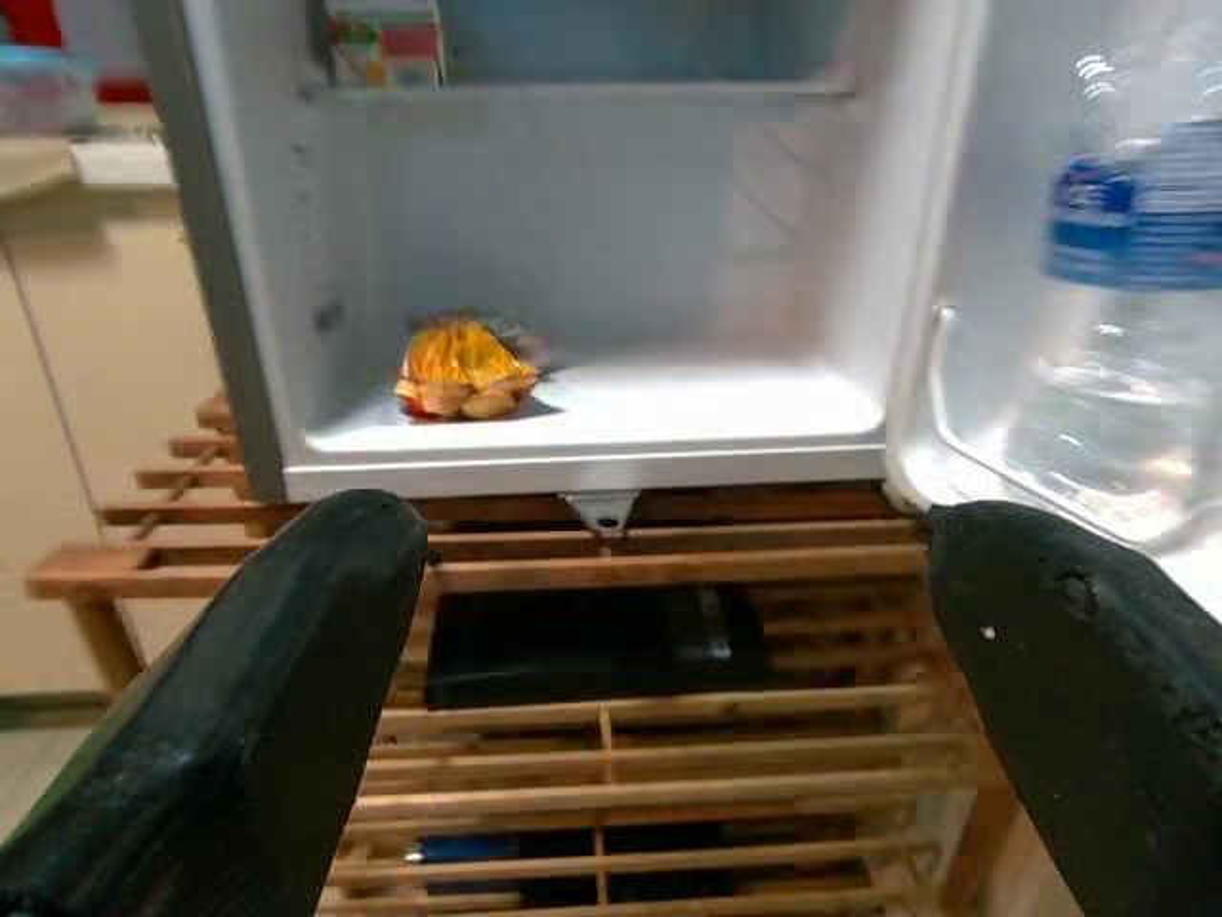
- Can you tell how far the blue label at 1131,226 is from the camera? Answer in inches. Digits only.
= 10.0
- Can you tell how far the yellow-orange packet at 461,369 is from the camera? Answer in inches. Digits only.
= 18.0
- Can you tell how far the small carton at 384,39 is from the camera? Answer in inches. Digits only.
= 18.0
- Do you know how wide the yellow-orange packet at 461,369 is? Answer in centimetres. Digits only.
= 8.2
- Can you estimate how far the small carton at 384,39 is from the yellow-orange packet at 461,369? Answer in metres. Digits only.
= 0.203
